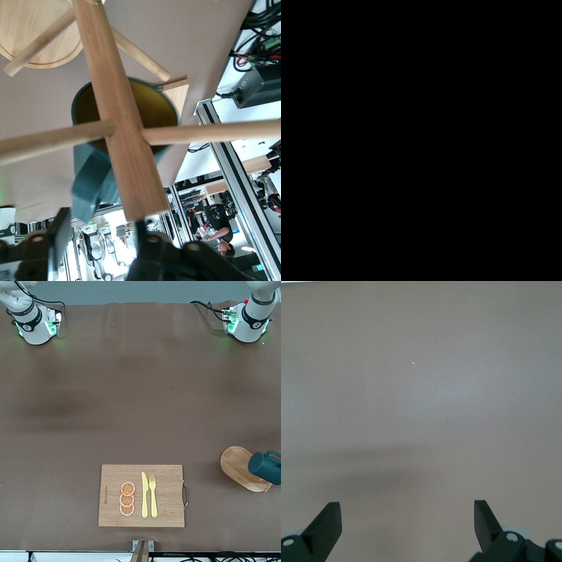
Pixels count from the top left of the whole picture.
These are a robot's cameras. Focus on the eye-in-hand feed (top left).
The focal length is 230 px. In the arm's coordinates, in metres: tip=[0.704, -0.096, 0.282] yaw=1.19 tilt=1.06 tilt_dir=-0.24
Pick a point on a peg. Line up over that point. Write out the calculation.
Peg: pixel (25, 146)
Going straight down, the gripper lands at: (93, 196)
Offset right in the picture ≈ -0.018 m
Offset up in the picture ≈ 0.092 m
Picture right, in the arm's axes = (cos(yaw), sin(yaw)) = (cos(1.19), sin(1.19)) = (0.372, 0.928)
Picture up, in the arm's axes = (-sin(yaw), cos(yaw)) = (-0.928, 0.372)
Move = offset right × picture right + offset up × picture up = -0.018 × (0.372, 0.928) + 0.092 × (-0.928, 0.372) = (-0.092, 0.018) m
Target = tip + move = (0.704, -0.096) + (-0.092, 0.018) = (0.612, -0.078) m
Distance to move = √((-0.092)² + 0.018²) = 0.094 m
Lined up before moving (within 0.02 m)? 0.094 ≥ 0.02, so no
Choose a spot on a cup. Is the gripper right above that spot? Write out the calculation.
Cup: pixel (86, 108)
Going straight down, the gripper lands at: (93, 196)
Offset right in the picture ≈ 0.011 m (measured in the arm's xy plane; from this camera angle, the point appears left of the landing spot)
Offset up in the picture ≈ 0.029 m
Picture right, in the arm's axes = (cos(yaw), sin(yaw)) = (cos(1.19), sin(1.19)) = (0.372, 0.928)
Picture up, in the arm's axes = (-sin(yaw), cos(yaw)) = (-0.928, 0.372)
Move = offset right × picture right + offset up × picture up = 0.011 × (0.372, 0.928) + 0.029 × (-0.928, 0.372) = (-0.023, 0.021) m
Target = tip + move = (0.704, -0.096) + (-0.023, 0.021) = (0.681, -0.075) m
Distance to move = √((-0.023)² + 0.021²) = 0.031 m
Lined up (within 0.02 m)? 0.031 ≥ 0.02, so no
